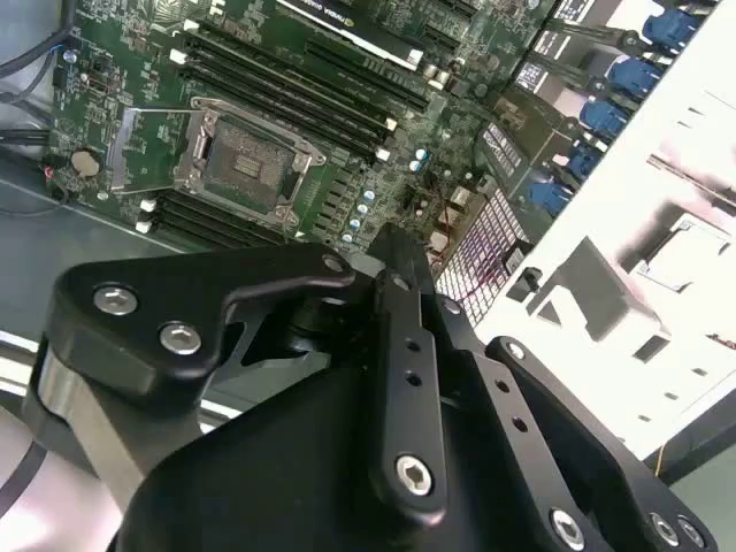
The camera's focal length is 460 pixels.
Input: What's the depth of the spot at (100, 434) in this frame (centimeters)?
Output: 6.8 centimeters
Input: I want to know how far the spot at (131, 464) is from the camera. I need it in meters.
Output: 0.062 meters
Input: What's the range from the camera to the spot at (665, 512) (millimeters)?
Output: 80 millimeters
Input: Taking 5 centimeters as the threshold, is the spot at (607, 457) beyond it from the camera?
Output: yes
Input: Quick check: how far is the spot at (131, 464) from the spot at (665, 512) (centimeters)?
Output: 8.9 centimeters
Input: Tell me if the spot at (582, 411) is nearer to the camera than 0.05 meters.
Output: no
